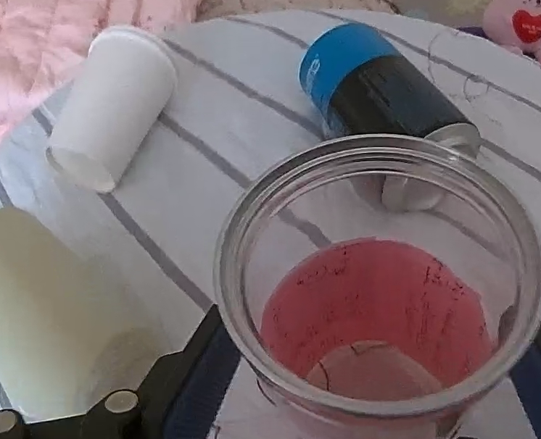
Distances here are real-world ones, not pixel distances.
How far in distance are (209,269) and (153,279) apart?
0.105 feet

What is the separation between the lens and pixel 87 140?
0.811 feet

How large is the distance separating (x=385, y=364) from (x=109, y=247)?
0.17 meters

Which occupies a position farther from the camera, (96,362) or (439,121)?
(439,121)

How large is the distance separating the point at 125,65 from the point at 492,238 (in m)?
0.25

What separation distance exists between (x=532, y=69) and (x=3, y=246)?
38.6 cm

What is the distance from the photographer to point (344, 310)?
14.2 centimetres

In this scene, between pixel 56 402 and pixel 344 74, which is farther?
pixel 344 74

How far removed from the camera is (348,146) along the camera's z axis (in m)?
0.10

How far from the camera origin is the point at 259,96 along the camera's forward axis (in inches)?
12.41

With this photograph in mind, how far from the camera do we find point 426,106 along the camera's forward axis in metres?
0.21

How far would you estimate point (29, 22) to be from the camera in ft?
2.74

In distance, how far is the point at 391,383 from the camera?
0.597 feet

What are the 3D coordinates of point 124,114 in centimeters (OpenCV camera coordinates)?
(-9.3, -6.3, 26.4)

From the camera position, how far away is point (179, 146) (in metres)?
0.29

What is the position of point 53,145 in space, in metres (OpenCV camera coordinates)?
(-0.135, -0.042, 0.249)

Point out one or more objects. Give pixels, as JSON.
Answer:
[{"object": "clear pink-tinted cup", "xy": [378, 290]}]

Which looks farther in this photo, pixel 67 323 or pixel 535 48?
pixel 535 48
